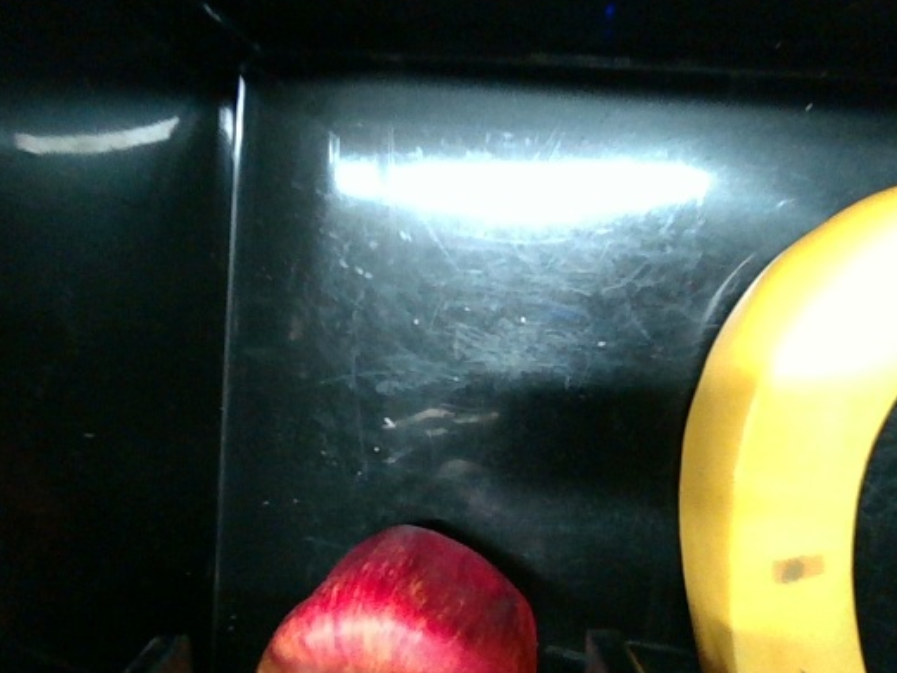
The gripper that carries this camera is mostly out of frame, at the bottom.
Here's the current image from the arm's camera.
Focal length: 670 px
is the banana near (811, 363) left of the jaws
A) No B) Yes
A
